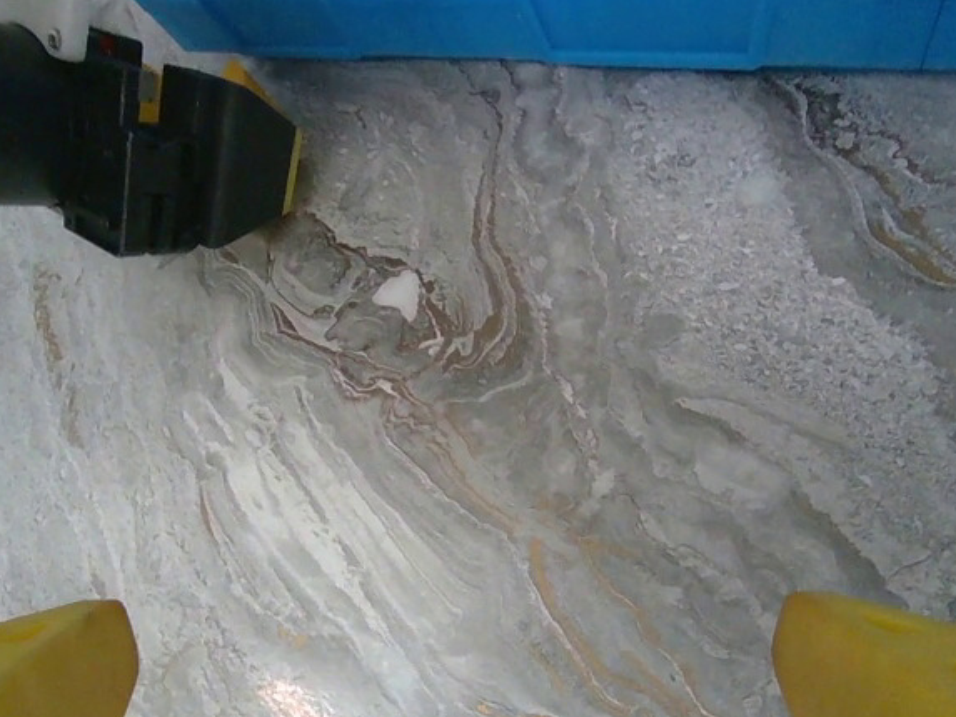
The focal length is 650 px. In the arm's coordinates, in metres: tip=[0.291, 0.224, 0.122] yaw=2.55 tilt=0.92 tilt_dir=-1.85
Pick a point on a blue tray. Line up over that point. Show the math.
Blue tray: pixel (641, 24)
Spot straight below the gripper: (596, 647)
Gap right in the picture ≈ 0.042 m
Gap up in the picture ≈ 0.176 m
Picture right, in the arm's axes = (cos(yaw), sin(yaw)) = (cos(2.55), sin(2.55)) = (-0.830, 0.558)
Picture up, in the arm's axes = (-sin(yaw), cos(yaw)) = (-0.558, -0.830)
Move = gap right * picture right + gap up * picture up = 0.042 * (-0.830, 0.558) + 0.176 * (-0.558, -0.830) = (-0.133, -0.123) m
Goal = tip + move = (0.291, 0.224) + (-0.133, -0.123) = (0.158, 0.101) m
Length of the move = sqrt((-0.133)^2 + (-0.123)^2) = 0.181 m
Lined up before moving (within 0.02 m)? 0.181 >= 0.02, so no
